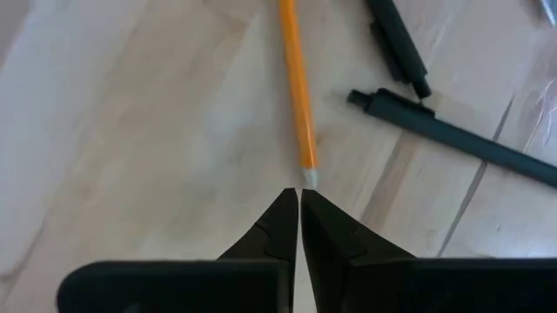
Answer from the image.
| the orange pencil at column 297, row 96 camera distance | 13cm |
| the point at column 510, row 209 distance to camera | 14cm |
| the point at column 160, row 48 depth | 13cm |
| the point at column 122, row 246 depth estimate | 13cm |
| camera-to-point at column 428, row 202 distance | 14cm |
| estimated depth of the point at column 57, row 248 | 12cm |
